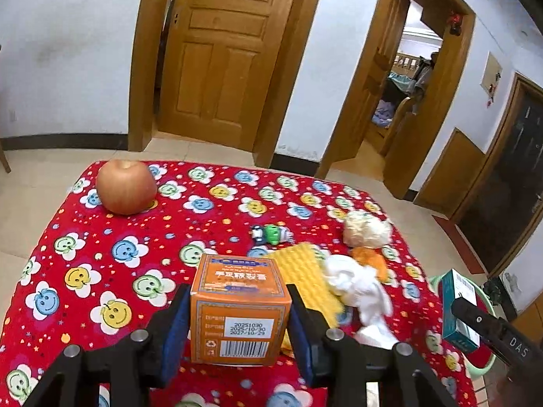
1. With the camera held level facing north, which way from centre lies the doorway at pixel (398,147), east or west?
East
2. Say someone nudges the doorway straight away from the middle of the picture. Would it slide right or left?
Right
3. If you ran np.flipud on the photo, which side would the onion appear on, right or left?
Left
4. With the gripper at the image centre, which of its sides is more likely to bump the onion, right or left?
Left
